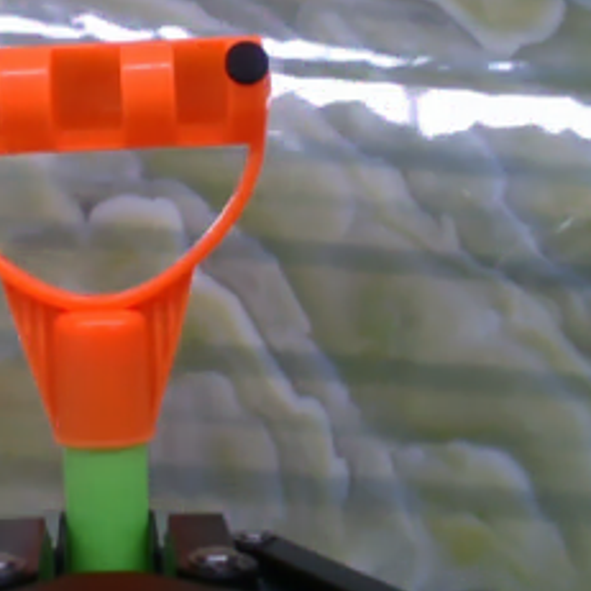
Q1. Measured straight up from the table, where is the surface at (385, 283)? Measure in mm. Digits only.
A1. 0

